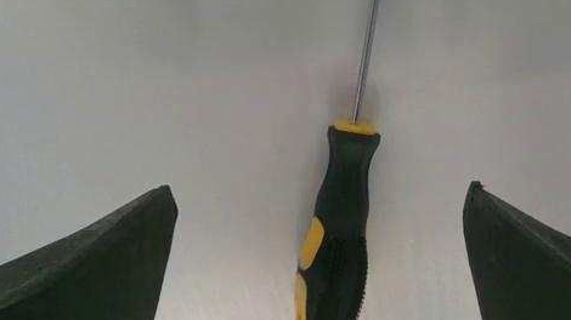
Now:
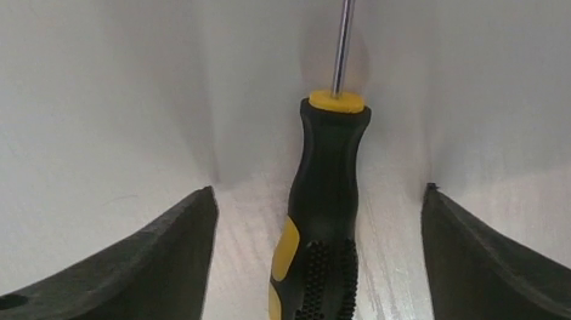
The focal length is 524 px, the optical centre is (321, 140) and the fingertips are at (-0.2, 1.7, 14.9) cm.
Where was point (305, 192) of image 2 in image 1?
[329, 196]
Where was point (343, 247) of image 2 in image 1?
[357, 243]
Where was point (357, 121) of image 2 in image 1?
[370, 142]
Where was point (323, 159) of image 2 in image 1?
[344, 170]
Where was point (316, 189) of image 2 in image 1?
[338, 194]
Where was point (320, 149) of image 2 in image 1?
[341, 162]
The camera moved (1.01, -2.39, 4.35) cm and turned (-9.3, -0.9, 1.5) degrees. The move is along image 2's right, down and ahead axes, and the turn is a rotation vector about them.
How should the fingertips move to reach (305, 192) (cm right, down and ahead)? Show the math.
Match in image 1: (329, 196)
Lens distortion: small
Corrected for the turn = (329, 196) rotated by (9.3, 0.9, -1.5) degrees = (338, 110)
Shift in y = 110 - 192 = -82 px
Pixels from centre = 110 - 140 = -30 px
Depth = (focal length × move down - pixels from centre × move ahead) / shift = (524 × (-2.39) - (-30) × 4.35) / (-82) = (-1252.36 - (-130.5)) / (-82) = -1121.86 / (-82) = 13.7 cm
Right of the camera = (x - centre x) × depth / focal length = (305 - 321) × 13.7 / 524 = -0.4 cm
Down from the camera = (y - centre y) × depth / focal length = (192 - 140) × 13.7 / 524 = 1.4 cm
Offset = (right, down, depth) - fingertips = (-0.4, 1.4, 13.7) - (-0.2, 1.7, 14.9) = (-0.2, -0.3, -1.2) cm
Is that point where the fingertips would close? maybe
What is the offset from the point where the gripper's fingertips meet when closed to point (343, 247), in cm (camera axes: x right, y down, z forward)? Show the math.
Match in image 1: (357, 243)
Lens distortion: small
Corrected for the turn = (357, 243) rotated by (9.3, 0.9, -1.5) degrees = (366, 156)
Shift in y = 156 - 247 = -91 px
Pixels from centre = 156 - 140 = 16 px
Depth = (focal length × move down - pixels from centre × move ahead) / shift = (524 × (-2.39) - 16 × 4.35) / (-91) = (-1252.36 - 69.6) / (-91) = -1321.96 / (-91) = 14.5 cm
Right of the camera = (x - centre x) × depth / focal length = (343 - 321) × 14.5 / 524 = 0.6 cm
Down from the camera = (y - centre y) × depth / focal length = (247 - 140) × 14.5 / 524 = 3.0 cm
Offset = (right, down, depth) - fingertips = (0.6, 3.0, 14.5) - (-0.2, 1.7, 14.9) = (0.8, 1.3, -0.4) cm
Is that point where the fingertips would close? yes
